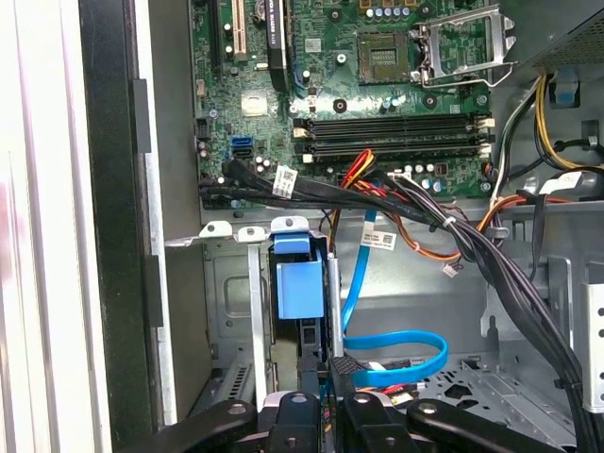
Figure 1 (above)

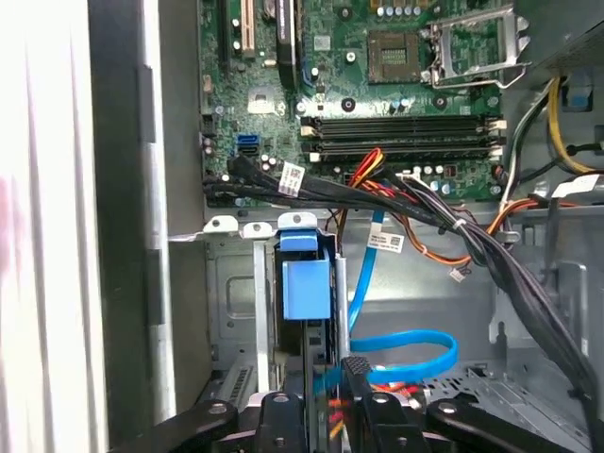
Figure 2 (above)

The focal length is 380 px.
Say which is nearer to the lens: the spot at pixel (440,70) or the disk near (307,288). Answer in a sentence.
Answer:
The disk near (307,288) sits closer.
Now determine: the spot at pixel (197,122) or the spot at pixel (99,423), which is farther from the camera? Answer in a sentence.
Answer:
The spot at pixel (197,122) is the farther one.
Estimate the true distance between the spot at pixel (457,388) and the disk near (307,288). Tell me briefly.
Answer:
About 20.2 cm, straight-line.
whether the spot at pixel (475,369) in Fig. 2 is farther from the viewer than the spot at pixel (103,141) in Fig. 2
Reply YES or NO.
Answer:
YES
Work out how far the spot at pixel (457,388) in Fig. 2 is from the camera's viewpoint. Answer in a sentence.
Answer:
It's 29.5 cm away.
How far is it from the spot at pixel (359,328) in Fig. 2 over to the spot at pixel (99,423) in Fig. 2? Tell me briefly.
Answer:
Roughly 21.8 cm in a straight line.
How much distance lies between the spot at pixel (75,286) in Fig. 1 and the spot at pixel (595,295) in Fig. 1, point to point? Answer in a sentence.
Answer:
My estimate is 37.3 cm.
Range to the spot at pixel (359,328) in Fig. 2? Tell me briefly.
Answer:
32.4 cm or so.
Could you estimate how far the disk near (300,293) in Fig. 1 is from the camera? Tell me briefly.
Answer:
About 17.3 cm from the camera.
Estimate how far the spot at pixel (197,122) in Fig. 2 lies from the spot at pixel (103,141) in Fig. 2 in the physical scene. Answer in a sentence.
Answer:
I'd say 14.7 cm.
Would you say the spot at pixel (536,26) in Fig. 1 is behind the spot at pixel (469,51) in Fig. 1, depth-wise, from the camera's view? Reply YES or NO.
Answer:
NO
